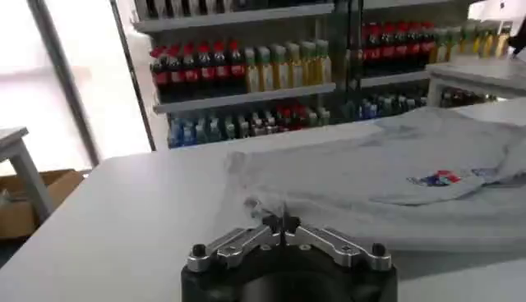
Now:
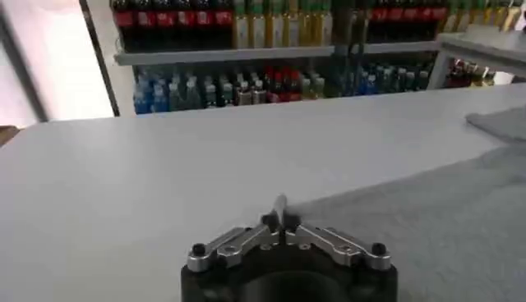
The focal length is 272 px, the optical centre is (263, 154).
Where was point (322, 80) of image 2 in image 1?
[328, 112]
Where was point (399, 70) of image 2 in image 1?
[400, 99]
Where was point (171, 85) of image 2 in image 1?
[197, 127]
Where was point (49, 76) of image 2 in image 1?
[101, 126]
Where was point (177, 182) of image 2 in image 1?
[193, 185]
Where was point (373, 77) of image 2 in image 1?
[375, 106]
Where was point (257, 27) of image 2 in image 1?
[266, 74]
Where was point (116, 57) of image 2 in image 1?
[154, 107]
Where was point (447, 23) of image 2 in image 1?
[438, 53]
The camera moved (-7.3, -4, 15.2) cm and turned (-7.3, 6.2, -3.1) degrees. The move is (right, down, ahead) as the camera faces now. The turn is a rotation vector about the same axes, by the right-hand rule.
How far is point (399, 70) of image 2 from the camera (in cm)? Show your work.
Same point in image 1: (400, 99)
Lens distortion: small
Without the rotation = (400, 99) rotated by (7.3, -6.2, 3.1) degrees = (372, 72)
Shift in x = 372 - 399 = -27 px
Pixels from centre = 372 - 263 = 109 px
Depth = (focal length · move right - pixels from centre · move ahead) / shift = (272 · (-7.3) - 109 · 15.2) / (-27) = (-1985.6 - 1656.8) / (-27) = -3642.4 / (-27) = 134.9 cm
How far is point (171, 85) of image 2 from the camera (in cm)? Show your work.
Same point in image 1: (197, 127)
Lens distortion: small
Without the rotation = (197, 127) rotated by (7.3, -6.2, 3.1) degrees = (166, 85)
Shift in x = 166 - 171 = -5 px, too small to triangulate
Estimated depth ≈ 111.7 cm
